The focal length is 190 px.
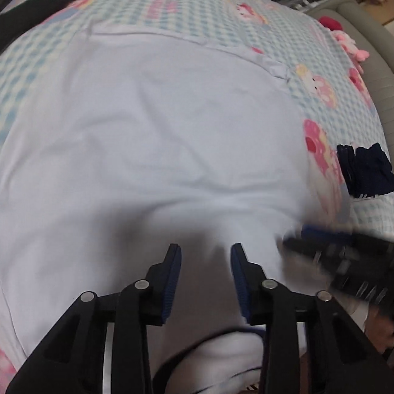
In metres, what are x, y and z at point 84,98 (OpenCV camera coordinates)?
(-0.108, -0.094, 0.137)

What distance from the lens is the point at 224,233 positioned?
15.9 cm

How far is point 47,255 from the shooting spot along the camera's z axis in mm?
96

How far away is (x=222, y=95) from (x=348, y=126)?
17.03 inches

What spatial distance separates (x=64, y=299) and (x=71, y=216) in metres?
0.061

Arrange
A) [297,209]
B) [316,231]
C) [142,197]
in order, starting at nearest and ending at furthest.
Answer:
[142,197]
[316,231]
[297,209]

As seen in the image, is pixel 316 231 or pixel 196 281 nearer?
pixel 196 281

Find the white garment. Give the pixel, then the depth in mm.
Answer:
(148, 145), 152 mm

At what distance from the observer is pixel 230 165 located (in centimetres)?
18.2

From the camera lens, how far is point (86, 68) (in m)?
0.145

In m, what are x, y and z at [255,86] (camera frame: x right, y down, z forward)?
(0.086, -0.167, 0.238)

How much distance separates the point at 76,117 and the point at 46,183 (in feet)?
0.210

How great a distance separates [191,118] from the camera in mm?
179

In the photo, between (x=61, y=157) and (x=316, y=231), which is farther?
(x=316, y=231)

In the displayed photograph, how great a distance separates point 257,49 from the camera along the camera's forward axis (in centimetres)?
30.3

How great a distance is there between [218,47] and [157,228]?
11.81 inches

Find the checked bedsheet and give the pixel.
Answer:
(323, 39)

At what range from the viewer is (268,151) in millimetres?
212

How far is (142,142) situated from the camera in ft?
0.494
